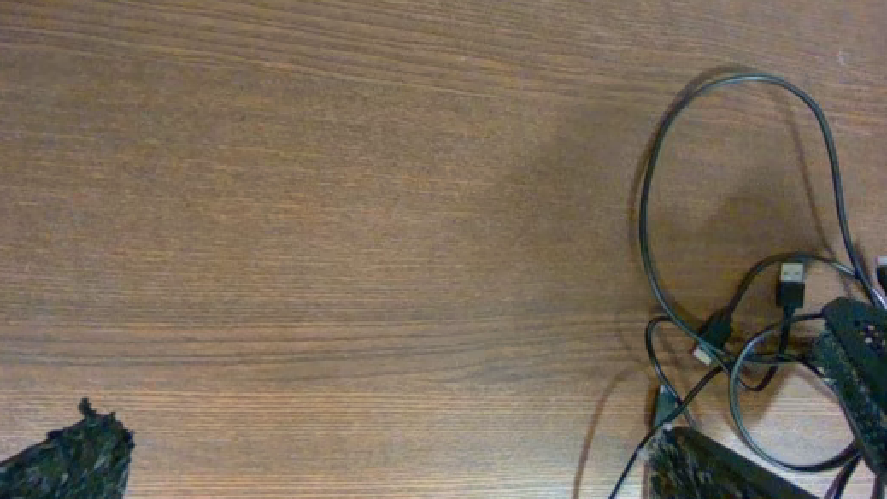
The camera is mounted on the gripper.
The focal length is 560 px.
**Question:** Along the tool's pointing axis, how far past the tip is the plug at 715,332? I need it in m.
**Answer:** 0.22 m.

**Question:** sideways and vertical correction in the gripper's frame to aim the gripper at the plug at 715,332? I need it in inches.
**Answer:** Right: 8 in, then down: 5 in.

